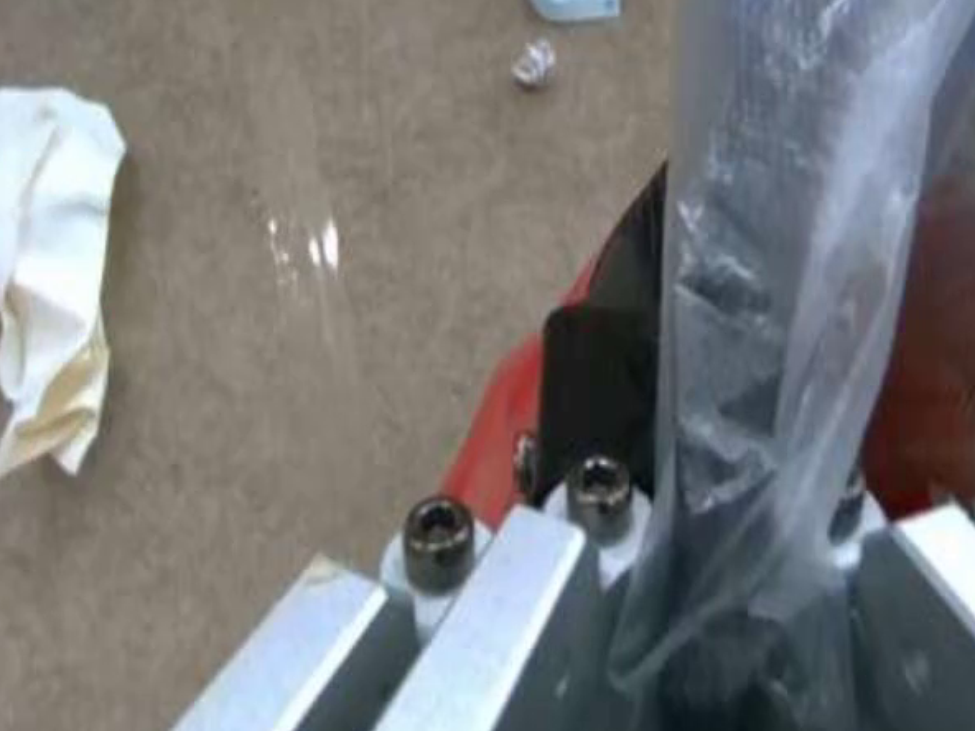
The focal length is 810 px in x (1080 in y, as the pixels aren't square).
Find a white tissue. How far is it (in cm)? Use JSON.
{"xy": [38, 147], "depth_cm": 48.6}
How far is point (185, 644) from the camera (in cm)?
41.5
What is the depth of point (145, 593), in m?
0.423
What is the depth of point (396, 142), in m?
0.572
